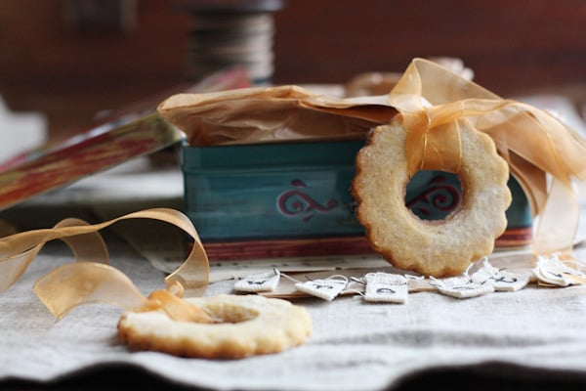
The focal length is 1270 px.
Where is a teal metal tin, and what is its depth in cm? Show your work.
Pixel: (305, 194)
Edge pixels: (185, 185), (527, 205)
Span in the image = √((527 - 185)² + (205 - 185)²) = 343 px
Real span ≈ 16.5 cm
Distance from the camera = focal length × real span / span in the image = 1270 × 16.5 / 343 = 61.1 cm
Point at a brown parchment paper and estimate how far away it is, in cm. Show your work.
Pixel: (273, 116)
Edge pixels: (162, 114), (395, 112)
Span in the image = √((395 - 162)² + (114 - 112)²) = 233 px
Real span ≈ 10.9 cm
Distance from the camera = focal length × real span / span in the image = 1270 × 10.9 / 233 = 59.4 cm
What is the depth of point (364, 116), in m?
0.595
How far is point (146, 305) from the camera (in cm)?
52.3
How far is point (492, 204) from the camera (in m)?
0.579
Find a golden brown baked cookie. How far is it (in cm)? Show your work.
Pixel: (224, 333)
Edge pixels: (118, 333), (310, 324)
Span in the image = √((310 - 118)² + (333 - 324)²) = 192 px
Real span ≈ 7.5 cm
Distance from the camera = focal length × real span / span in the image = 1270 × 7.5 / 192 = 49.6 cm
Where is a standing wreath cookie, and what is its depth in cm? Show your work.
Pixel: (428, 234)
Edge pixels: (352, 183), (506, 224)
Span in the image = √((506 - 352)² + (224 - 183)²) = 159 px
Real span ≈ 7.2 cm
Distance from the camera = focal length × real span / span in the image = 1270 × 7.2 / 159 = 57.5 cm
